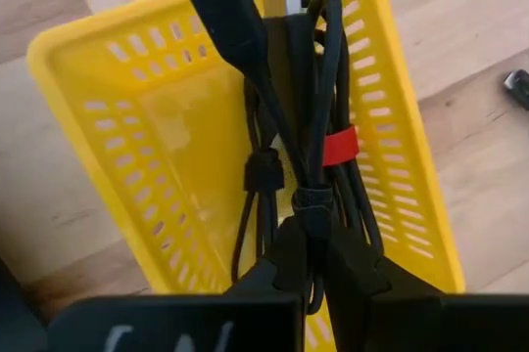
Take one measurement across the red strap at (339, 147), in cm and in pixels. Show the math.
Actual size ≈ 1.2 cm
Endpoints: (336, 133), (343, 162)
Apparent size = sqrt((343 - 336)^2 + (162 - 133)^2) = 30 px
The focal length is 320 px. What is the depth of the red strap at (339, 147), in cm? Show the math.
Distance = focal length * actual size / apparent size = 320 * 1.2 / 30 = 12.8 cm
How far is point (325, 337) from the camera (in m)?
0.193
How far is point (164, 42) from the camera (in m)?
0.114
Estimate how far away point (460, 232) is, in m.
0.205
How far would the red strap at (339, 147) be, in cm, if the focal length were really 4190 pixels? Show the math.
Distance = focal length * actual size / apparent size = 4190 * 1.2 / 30 = 167.6 cm
